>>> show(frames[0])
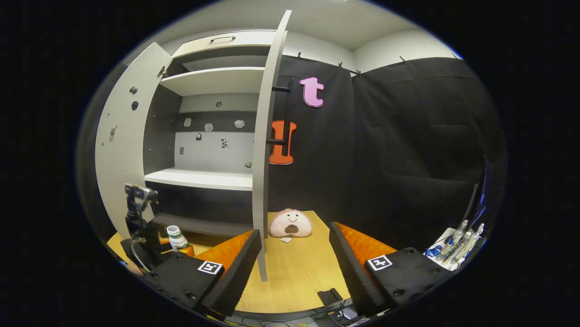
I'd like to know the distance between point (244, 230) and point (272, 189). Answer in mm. 497 millimeters
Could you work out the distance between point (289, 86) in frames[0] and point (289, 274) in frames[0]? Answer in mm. 659 millimeters
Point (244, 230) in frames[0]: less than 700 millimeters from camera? yep
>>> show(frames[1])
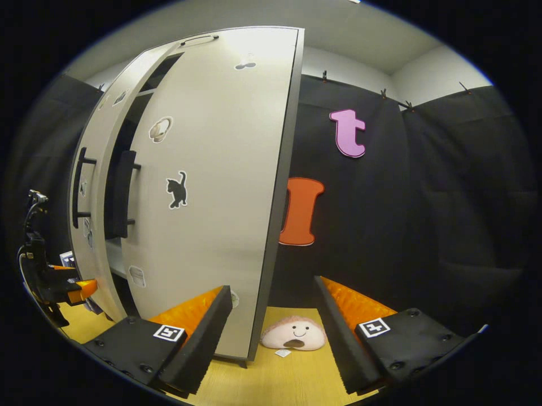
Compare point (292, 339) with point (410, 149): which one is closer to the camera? point (292, 339)
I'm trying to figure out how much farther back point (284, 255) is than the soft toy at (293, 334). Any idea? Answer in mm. 355 millimeters
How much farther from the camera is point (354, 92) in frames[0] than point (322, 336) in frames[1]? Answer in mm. 611 millimeters
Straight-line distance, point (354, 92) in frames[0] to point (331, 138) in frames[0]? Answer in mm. 577 millimeters
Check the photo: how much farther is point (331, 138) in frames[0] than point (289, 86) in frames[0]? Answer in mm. 826 millimeters
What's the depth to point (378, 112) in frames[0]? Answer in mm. 903 millimeters
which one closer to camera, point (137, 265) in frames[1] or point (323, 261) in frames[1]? point (137, 265) in frames[1]
